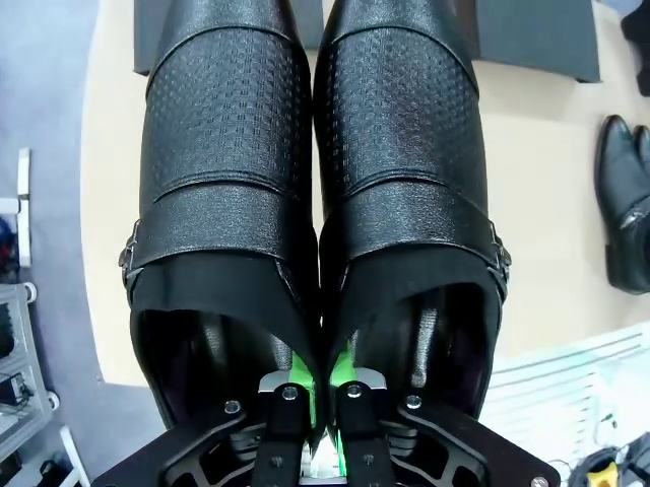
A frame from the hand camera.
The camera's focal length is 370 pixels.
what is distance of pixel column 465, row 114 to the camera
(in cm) 13.0
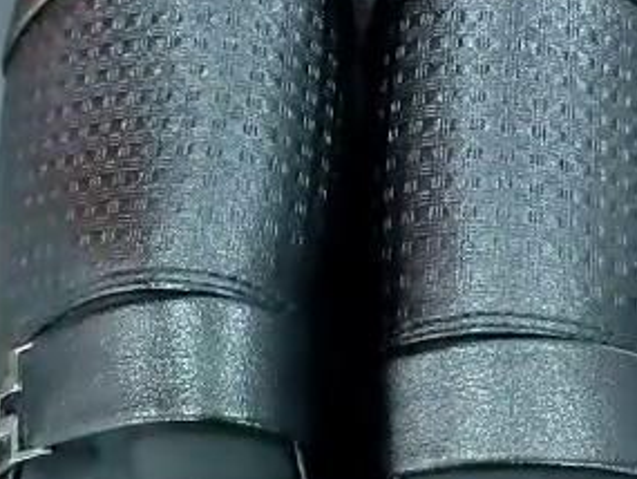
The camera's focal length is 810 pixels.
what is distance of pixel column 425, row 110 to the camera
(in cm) 13.4
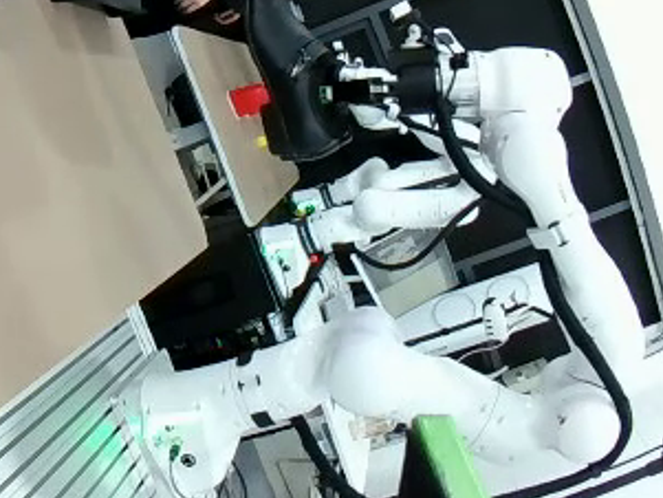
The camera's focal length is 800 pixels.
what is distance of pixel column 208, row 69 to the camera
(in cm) 230.3
